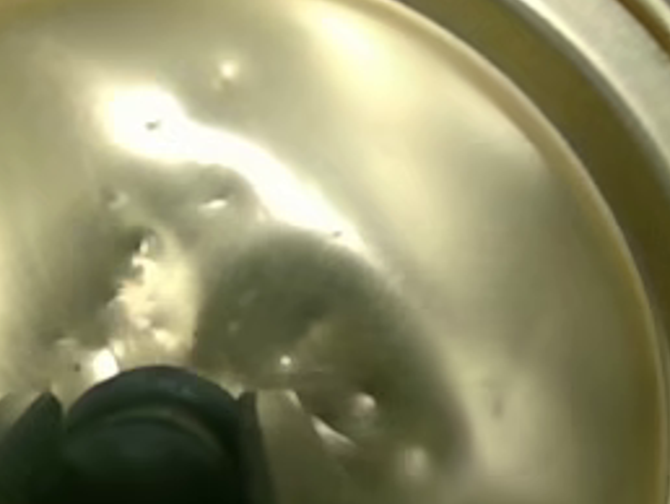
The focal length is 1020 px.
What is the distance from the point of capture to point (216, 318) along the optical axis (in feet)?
0.455

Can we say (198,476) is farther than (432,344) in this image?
No

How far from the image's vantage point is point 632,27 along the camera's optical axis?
0.431 feet

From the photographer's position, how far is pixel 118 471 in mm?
110

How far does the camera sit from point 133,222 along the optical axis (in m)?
0.138

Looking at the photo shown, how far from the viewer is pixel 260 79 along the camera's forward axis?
0.139 metres

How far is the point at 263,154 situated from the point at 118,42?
0.025 metres

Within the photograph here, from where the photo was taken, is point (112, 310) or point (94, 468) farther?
point (112, 310)

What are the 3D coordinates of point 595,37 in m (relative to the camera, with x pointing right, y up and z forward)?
(0.033, 0.028, 0.132)

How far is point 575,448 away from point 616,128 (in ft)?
0.144

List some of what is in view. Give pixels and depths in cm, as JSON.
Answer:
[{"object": "lid", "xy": [447, 211], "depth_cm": 14.2}]

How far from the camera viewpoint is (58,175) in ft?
0.449

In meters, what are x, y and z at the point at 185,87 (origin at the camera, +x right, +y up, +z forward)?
(-0.021, 0.023, 0.138)

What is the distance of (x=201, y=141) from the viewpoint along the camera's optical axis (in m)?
0.139

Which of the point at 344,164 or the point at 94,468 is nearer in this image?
the point at 94,468

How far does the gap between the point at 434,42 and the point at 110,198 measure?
50 millimetres

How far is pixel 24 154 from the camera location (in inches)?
5.38

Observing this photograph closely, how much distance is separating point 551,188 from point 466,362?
2.7cm
